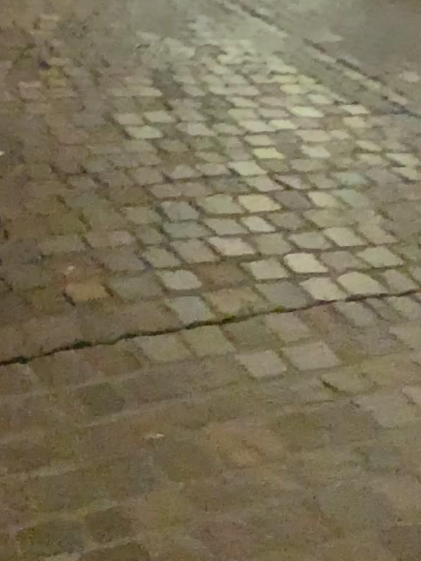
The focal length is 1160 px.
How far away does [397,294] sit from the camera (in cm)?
278

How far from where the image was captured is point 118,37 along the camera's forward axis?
14.1ft

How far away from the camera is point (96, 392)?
7.39 feet

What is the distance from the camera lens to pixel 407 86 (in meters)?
4.34

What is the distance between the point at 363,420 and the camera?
2.29m

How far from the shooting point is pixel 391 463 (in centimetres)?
218

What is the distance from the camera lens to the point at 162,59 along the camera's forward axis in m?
4.14

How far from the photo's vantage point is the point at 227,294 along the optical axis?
2648mm

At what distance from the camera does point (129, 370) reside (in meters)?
2.33

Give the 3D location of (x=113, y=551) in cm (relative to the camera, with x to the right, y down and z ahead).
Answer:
(-16, 42, 189)
